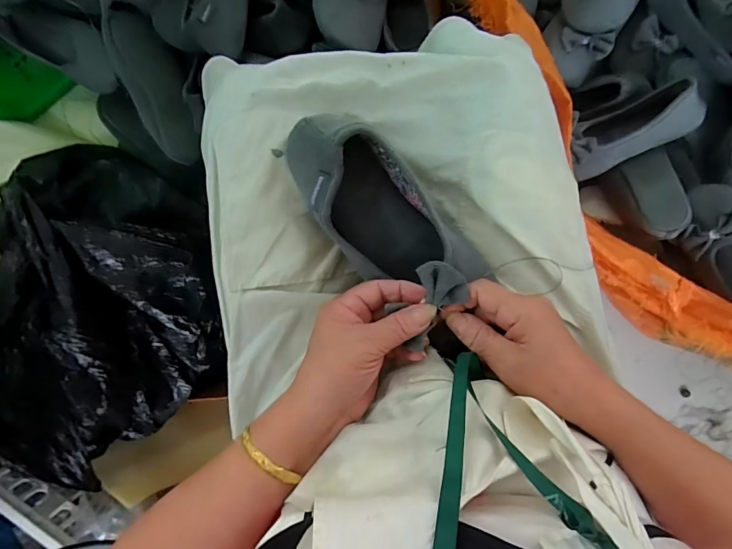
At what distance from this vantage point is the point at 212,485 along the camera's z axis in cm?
27.6

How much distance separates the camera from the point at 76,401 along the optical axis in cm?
56.1

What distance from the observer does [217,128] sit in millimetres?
374

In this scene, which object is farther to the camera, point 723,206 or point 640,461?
point 723,206

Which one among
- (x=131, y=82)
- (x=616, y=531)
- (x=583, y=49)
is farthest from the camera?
(x=131, y=82)

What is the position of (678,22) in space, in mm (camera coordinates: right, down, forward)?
(458, -369, 568)

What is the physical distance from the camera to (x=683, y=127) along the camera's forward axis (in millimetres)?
543

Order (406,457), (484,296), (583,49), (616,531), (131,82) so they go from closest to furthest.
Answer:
(616,531) < (406,457) < (484,296) < (583,49) < (131,82)

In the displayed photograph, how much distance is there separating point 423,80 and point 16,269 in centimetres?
61.0

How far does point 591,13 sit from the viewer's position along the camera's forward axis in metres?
0.57

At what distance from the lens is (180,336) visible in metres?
0.61

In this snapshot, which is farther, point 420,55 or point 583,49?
point 583,49

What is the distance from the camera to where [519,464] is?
0.708 feet

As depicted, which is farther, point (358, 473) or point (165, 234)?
point (165, 234)

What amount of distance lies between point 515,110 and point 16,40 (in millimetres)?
847

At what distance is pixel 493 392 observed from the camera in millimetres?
284

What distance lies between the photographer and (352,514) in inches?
7.23

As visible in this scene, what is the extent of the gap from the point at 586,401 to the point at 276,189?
294 mm

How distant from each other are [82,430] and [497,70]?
68.4cm

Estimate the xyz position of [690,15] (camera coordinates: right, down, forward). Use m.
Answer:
(0.463, -0.368, 0.552)

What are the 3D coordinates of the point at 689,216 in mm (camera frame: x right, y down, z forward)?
(434, -78, 519)

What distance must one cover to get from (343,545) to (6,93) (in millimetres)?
976

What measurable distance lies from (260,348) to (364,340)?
12.0 cm
